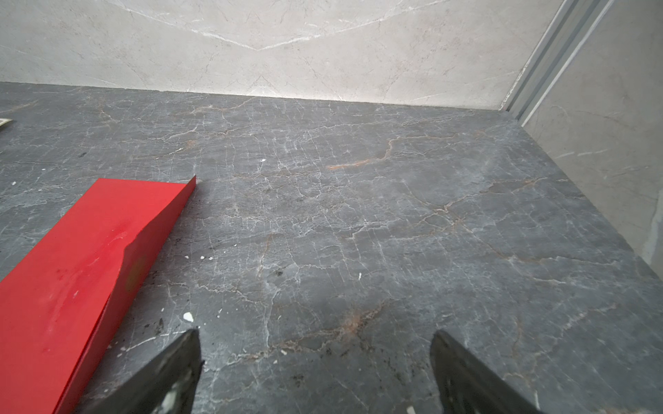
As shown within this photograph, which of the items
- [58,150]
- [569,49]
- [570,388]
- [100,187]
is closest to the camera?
[570,388]

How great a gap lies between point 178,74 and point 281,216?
1.177ft

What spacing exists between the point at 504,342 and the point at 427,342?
5.6 cm

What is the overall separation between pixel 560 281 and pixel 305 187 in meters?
0.244

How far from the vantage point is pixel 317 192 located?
0.257 metres

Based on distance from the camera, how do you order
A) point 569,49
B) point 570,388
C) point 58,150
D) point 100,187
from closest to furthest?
point 570,388, point 100,187, point 58,150, point 569,49

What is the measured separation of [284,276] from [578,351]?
21.9 centimetres

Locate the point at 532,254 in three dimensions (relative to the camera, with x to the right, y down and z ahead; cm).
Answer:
(20.0, 4.0, 21.4)

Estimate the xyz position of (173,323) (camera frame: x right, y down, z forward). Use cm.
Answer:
(-10.4, 7.9, 16.9)

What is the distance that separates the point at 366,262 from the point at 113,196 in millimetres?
266

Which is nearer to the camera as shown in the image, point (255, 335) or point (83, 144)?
point (255, 335)

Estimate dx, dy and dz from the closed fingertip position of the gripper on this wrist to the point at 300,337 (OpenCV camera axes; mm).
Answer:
(-11, 37, 71)

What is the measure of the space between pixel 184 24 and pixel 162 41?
5.2cm

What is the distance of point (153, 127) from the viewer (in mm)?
331

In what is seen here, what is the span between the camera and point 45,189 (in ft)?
0.825

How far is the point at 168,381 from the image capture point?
7.4cm

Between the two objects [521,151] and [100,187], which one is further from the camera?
[521,151]

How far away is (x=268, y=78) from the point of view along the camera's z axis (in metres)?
0.407

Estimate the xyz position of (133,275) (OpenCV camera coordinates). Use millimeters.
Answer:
(-135, 47, 171)

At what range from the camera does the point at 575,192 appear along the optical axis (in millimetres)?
267

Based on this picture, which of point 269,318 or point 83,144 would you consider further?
point 83,144

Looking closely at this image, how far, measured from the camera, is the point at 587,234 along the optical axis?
9.04 inches

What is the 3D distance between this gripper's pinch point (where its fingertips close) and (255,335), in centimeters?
9.0

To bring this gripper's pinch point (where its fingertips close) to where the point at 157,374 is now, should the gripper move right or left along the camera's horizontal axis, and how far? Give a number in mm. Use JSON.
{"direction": "left", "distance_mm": 47}

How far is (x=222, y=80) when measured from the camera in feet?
1.358

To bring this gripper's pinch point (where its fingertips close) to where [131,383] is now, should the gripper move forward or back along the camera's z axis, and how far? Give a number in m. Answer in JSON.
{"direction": "back", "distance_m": 0.027}

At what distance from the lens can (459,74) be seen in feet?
1.265
